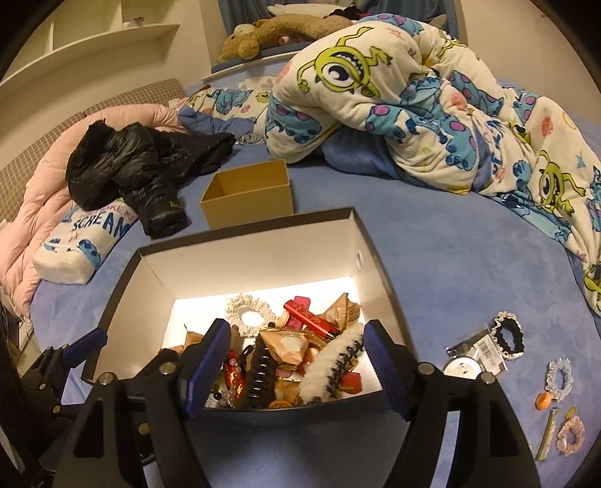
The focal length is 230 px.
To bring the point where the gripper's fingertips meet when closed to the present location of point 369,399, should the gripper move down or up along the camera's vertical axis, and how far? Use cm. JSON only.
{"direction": "down", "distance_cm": 5.4}

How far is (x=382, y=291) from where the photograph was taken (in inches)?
7.62

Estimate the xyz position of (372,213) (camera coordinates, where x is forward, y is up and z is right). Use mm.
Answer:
(457, 95, 159)

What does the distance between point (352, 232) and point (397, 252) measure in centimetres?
13.6

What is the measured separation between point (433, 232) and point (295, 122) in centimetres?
44.7

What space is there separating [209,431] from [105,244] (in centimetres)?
58.9

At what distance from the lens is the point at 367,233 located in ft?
0.74

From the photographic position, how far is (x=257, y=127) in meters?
1.00

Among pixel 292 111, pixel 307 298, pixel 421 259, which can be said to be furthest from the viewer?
pixel 292 111

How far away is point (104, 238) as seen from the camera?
0.50 metres

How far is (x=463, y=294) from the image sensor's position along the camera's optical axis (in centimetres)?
27.5

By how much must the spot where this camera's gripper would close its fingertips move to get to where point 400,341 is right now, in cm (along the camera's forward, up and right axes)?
(2.5, -2.6, 7.8)

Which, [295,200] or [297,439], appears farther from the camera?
[295,200]

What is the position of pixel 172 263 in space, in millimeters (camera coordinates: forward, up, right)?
(299, -6, -178)

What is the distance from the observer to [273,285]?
33.8cm

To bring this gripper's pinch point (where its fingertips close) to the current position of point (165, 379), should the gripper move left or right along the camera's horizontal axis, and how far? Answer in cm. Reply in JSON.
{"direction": "left", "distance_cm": 4.8}

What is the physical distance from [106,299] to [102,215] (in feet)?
1.04

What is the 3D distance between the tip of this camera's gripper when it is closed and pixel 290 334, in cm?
11.2

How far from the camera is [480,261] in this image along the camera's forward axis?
0.31m

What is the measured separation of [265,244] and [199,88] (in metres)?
1.55

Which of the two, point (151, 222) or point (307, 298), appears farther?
point (151, 222)

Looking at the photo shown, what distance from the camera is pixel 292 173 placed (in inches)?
26.74

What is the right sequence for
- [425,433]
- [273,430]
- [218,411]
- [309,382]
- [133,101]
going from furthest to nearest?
[133,101], [273,430], [309,382], [218,411], [425,433]

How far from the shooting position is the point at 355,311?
27.1 centimetres

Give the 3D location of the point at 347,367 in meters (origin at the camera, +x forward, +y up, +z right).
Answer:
(0.211, -0.110, 0.051)

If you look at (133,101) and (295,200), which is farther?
(133,101)

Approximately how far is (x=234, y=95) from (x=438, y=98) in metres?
1.10
